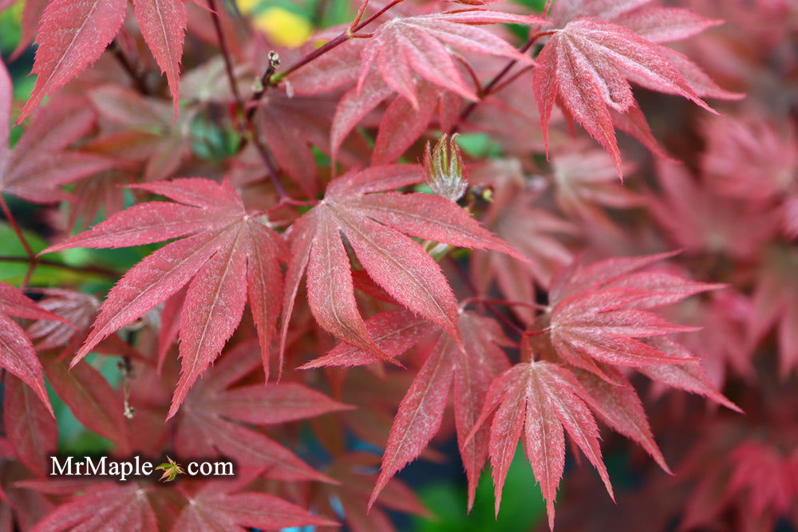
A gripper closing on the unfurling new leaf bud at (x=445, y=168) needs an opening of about 0.011 m.
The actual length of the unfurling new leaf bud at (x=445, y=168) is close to 0.017 m.
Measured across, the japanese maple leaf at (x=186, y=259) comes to 0.062 m.
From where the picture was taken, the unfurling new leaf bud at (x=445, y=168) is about 0.215 m away.
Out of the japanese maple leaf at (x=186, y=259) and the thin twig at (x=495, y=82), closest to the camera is the japanese maple leaf.
